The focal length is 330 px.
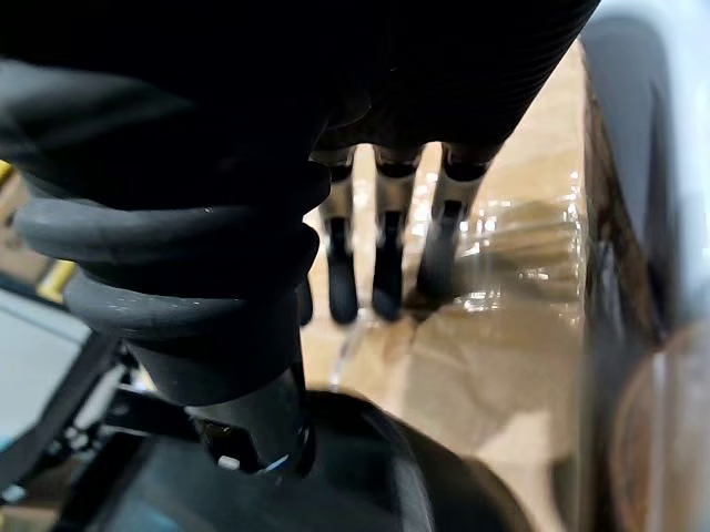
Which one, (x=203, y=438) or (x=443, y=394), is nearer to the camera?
(x=203, y=438)

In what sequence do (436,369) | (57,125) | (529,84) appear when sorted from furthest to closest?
(436,369) → (529,84) → (57,125)

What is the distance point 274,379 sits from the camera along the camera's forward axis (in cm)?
7.4

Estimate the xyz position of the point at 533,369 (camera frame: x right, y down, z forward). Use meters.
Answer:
(0.083, 0.040, 0.151)

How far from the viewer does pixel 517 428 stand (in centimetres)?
16.8

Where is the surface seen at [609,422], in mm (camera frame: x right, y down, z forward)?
(107, 58, 137)

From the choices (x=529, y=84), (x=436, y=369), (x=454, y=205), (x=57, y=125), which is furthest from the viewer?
(x=436, y=369)

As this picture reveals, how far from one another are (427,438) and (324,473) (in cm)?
6.3

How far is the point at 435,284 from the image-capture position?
146 millimetres

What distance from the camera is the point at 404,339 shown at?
15.2 cm

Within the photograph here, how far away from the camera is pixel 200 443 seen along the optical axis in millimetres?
116

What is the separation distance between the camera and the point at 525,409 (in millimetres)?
161

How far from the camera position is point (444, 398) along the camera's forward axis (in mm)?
198

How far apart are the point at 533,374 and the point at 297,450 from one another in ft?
0.37

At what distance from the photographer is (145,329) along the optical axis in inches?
2.24

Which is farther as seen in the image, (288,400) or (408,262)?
(408,262)

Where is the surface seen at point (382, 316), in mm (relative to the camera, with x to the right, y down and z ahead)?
(16, 16, 147)

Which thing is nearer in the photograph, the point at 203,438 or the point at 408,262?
the point at 203,438

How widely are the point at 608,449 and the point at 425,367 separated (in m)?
0.09

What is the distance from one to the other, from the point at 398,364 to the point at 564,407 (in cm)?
7.6

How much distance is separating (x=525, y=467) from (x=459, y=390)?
0.05 metres

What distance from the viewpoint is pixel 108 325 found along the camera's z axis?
57 millimetres

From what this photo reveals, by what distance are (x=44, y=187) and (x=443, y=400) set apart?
19.9 cm
